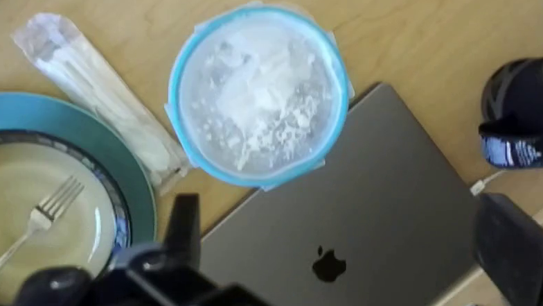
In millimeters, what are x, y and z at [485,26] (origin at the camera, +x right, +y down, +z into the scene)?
(233, -138, 572)

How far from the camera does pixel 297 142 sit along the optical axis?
1.557 feet

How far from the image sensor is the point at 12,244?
19.16 inches

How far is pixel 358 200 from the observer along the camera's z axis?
1.868 feet

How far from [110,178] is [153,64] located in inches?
4.88

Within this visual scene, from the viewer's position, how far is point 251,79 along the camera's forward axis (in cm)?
45.6

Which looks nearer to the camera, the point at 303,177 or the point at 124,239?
the point at 124,239

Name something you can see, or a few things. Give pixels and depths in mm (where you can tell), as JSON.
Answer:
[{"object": "metal fork", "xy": [37, 221], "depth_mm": 491}, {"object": "long clear plastic package", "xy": [104, 94]}, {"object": "grey laptop", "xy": [382, 202], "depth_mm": 577}]

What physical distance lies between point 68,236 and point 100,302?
17.09 inches

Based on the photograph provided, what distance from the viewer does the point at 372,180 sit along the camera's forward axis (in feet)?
1.863

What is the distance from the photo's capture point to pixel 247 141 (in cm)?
46.6

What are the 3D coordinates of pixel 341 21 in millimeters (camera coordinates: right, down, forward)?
(72, -136, 534)

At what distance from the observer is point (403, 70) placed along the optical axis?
1.843 ft

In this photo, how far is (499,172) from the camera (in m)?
0.611

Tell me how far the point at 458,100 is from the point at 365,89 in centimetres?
11.3

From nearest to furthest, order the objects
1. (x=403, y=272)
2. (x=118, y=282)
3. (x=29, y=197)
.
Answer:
(x=118, y=282) → (x=29, y=197) → (x=403, y=272)

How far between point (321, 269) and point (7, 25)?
1.353 feet

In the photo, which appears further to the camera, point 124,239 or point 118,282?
point 124,239
